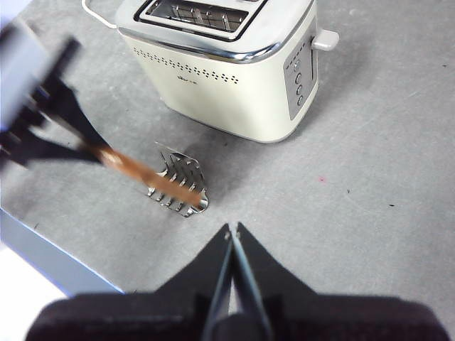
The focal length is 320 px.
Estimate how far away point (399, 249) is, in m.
0.37
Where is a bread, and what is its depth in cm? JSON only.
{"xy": [146, 174], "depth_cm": 35.0}
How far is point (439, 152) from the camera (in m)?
0.42
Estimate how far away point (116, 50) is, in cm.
68.3
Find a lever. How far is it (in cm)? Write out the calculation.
Position in the image: (325, 38)
Opposite edges: (313, 38), (338, 42)
Size in the image = √((338 - 313)² + (42 - 38)²) = 25 px
Physical size ≈ 2.8 cm
Distance = focal length × physical size / size in the image = 320 × 2.8 / 25 = 35.8 cm
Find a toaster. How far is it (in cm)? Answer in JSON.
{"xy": [227, 64], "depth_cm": 34.6}
